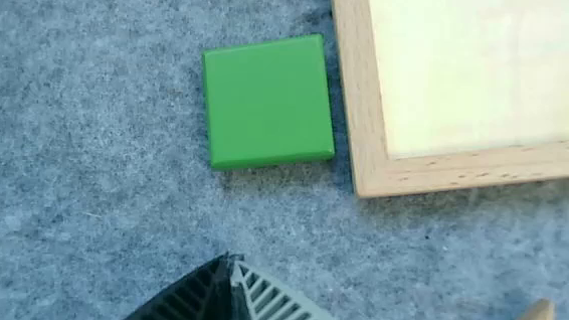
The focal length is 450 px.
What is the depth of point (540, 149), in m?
0.12
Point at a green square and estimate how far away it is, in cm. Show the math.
Location: (267, 100)
Edge pixels: (205, 109), (327, 96)
Size in pixels = sqrt((327 - 205)^2 + (109 - 96)^2) = 123 px
Real size ≈ 3.3 cm
Depth = focal length * real size / size in pixels = 450 * 3.3 / 123 = 12.1 cm
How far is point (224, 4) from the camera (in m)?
0.14
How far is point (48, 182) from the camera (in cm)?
14.0
